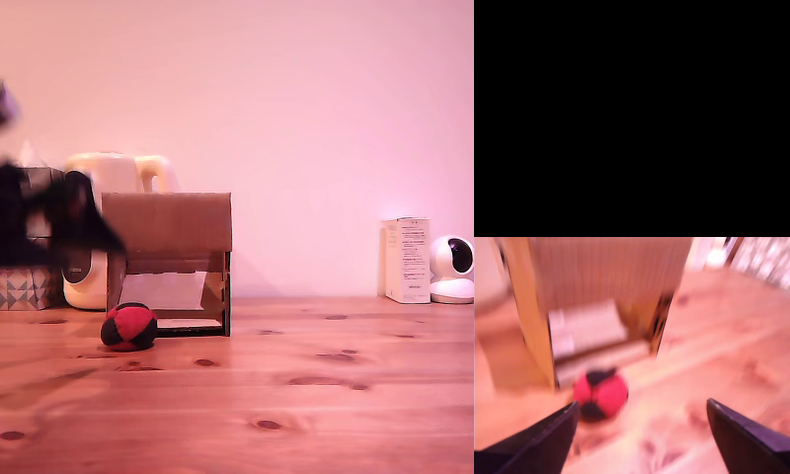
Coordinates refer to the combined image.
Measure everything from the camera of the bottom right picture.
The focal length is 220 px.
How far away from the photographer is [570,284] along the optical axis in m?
0.175

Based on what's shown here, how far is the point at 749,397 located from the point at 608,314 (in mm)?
215

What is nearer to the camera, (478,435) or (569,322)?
(478,435)

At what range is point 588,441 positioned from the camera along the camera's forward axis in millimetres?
219

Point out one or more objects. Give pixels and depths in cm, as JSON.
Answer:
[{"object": "footbag", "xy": [599, 395], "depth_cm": 21.1}]

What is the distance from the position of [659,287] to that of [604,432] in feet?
0.530

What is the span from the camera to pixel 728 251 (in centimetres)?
65.0

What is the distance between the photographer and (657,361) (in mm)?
317

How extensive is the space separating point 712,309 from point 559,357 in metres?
0.326

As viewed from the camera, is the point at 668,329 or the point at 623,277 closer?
the point at 623,277

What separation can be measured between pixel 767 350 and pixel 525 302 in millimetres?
364

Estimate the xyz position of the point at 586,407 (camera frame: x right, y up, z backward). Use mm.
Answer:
(-45, -48, -212)

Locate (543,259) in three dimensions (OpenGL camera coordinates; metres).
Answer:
(-0.061, 0.066, -0.152)

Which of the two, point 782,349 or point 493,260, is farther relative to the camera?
point 782,349

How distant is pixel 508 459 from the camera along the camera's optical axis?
71 mm

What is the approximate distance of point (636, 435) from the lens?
0.230 meters

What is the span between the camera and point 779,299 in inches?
20.98

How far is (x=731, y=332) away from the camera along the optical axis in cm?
39.8
